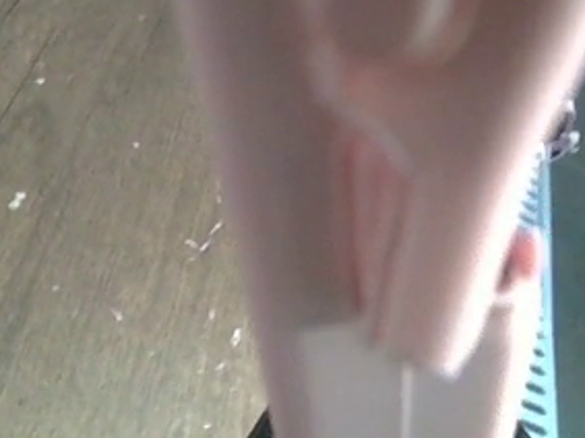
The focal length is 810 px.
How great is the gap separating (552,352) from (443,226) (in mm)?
425

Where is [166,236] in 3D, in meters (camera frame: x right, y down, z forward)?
(-0.054, 0.007, 0.360)

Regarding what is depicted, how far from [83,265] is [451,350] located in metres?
0.296

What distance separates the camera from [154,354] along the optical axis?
1.095 ft

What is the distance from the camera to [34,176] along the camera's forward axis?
342 millimetres

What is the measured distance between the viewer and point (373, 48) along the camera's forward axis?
4.8 centimetres

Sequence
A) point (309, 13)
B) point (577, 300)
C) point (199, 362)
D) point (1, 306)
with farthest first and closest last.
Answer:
point (577, 300) > point (199, 362) > point (1, 306) > point (309, 13)

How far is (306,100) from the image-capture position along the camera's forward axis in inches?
1.92

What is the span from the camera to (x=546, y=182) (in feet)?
1.698

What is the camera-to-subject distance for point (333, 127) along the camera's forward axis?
4.9 centimetres

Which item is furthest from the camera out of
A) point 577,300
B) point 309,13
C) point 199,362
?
point 577,300

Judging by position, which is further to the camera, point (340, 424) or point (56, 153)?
point (56, 153)

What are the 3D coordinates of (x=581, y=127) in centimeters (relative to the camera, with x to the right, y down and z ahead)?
(21.2, -6.7, 57.4)

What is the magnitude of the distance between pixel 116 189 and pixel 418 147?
12.60 inches

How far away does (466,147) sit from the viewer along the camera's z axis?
0.050 m

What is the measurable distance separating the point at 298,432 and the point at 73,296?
0.282m

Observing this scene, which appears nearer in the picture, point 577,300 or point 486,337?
point 486,337

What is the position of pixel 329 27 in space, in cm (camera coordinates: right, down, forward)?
(0.2, -1.1, 4.7)

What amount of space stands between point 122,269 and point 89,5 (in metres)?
0.139

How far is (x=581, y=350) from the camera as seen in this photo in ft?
1.509

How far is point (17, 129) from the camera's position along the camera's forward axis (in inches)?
13.72

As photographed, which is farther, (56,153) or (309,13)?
(56,153)
